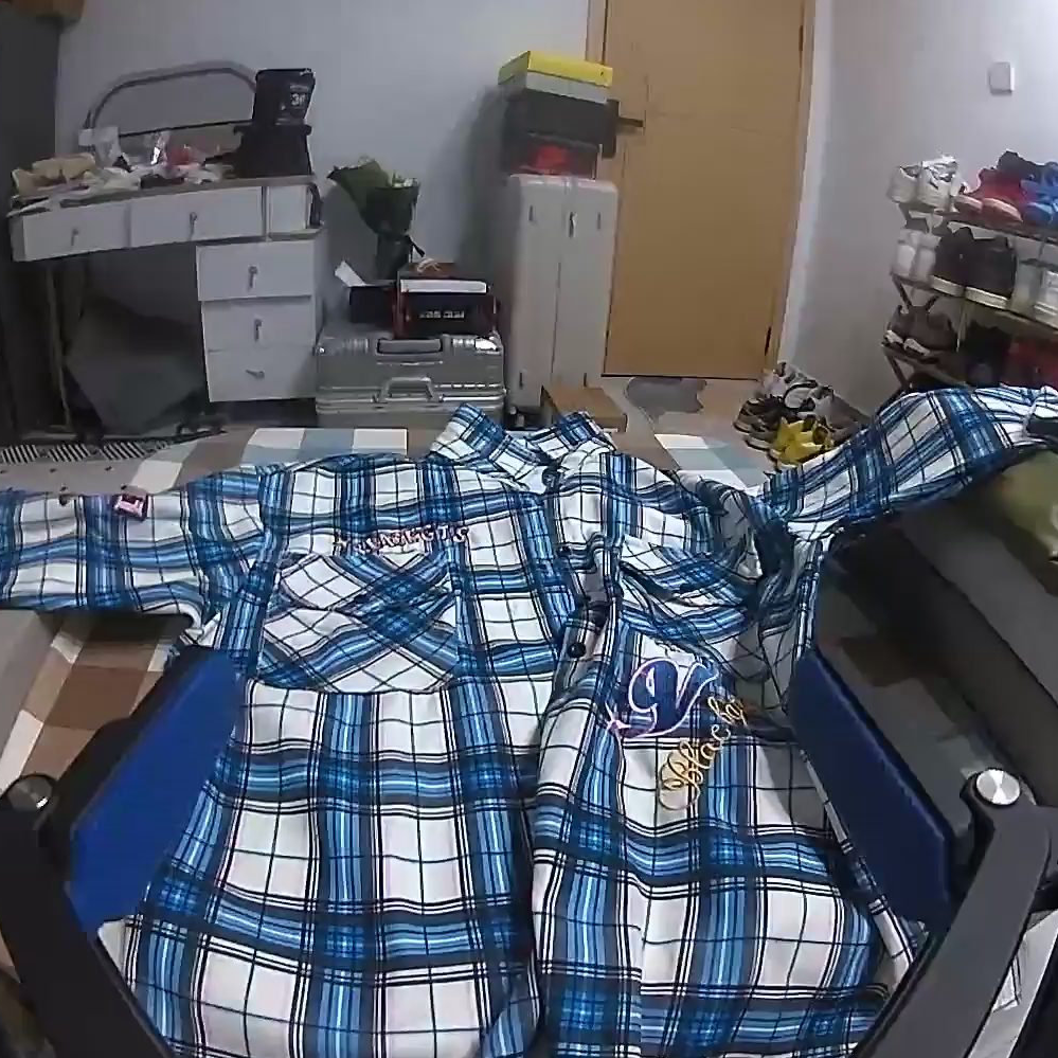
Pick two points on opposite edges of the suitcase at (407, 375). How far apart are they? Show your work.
Real span ≈ 46.5 cm
Edges: (317, 375), (504, 375)
Apparent span = 504 - 317 = 187 px
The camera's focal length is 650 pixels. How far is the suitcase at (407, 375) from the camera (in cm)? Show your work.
Depth = focal length · real span / apparent span = 650 · 46.5 / 187 = 161.6 cm
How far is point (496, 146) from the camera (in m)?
1.905
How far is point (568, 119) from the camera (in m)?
1.609
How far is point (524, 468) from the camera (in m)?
0.676
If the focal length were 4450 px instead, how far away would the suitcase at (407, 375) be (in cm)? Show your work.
Depth = focal length · real span / apparent span = 4450 · 46.5 / 187 = 1106.6 cm
